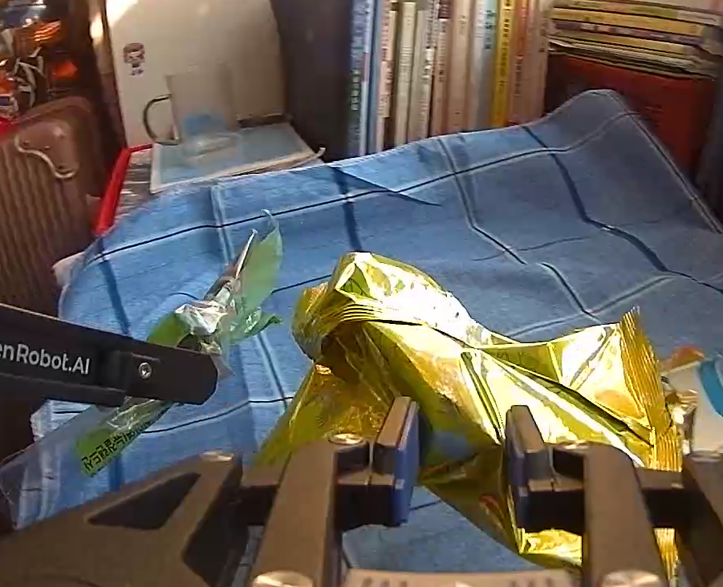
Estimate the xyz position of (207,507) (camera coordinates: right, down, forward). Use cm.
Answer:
(-2.1, 2.8, 7.6)

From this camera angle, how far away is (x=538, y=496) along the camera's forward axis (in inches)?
3.48

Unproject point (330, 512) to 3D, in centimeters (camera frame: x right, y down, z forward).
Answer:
(-0.5, 2.9, 7.5)

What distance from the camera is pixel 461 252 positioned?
49.5 cm

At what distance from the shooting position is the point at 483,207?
1.744ft

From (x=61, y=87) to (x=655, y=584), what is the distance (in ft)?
3.392

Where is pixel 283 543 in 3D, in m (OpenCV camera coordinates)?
(-0.010, 0.030, 0.067)

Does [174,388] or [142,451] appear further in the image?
[142,451]

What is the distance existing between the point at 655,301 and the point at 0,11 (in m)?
1.428

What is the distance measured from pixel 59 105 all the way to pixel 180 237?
45.9 centimetres

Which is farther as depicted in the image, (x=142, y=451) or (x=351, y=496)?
(x=142, y=451)

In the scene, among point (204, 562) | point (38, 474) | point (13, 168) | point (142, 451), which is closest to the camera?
point (204, 562)

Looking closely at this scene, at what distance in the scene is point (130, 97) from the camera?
2.317ft

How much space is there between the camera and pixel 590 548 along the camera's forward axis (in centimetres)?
6.2

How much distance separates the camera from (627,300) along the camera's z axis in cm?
40.2

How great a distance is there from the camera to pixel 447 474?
0.478ft

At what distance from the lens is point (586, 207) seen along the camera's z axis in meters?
0.535

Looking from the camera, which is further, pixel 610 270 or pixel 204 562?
pixel 610 270

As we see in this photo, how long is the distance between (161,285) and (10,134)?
41.0 centimetres

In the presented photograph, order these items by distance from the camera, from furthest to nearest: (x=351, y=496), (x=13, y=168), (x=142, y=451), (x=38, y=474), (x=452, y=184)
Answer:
(x=13, y=168) > (x=452, y=184) > (x=142, y=451) > (x=38, y=474) > (x=351, y=496)

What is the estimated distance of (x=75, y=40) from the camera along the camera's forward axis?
88.0 cm

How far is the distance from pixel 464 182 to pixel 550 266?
0.136 metres

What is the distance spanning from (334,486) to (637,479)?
4.4 cm
